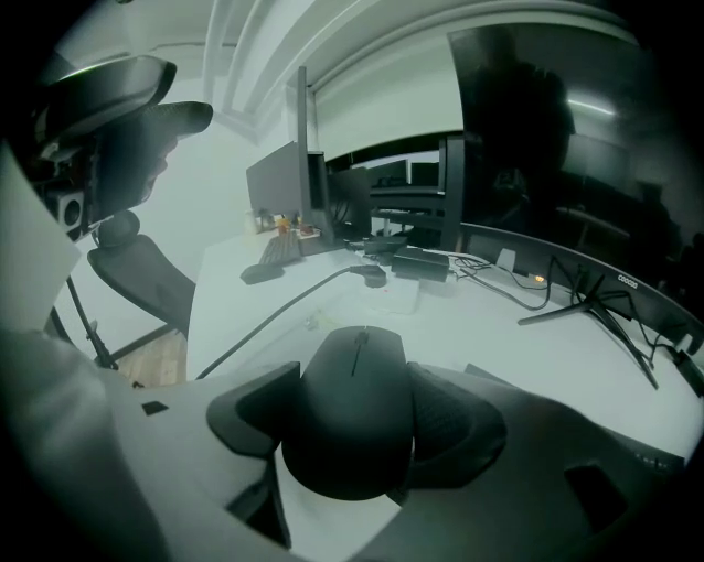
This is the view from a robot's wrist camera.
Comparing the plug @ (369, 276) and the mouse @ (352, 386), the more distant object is the plug.
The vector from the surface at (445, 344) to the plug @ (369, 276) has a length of 0.144 meters.
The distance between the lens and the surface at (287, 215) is 0.938 meters.
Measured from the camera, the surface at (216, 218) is 1.344 meters away.
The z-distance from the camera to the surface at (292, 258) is 0.445 meters.
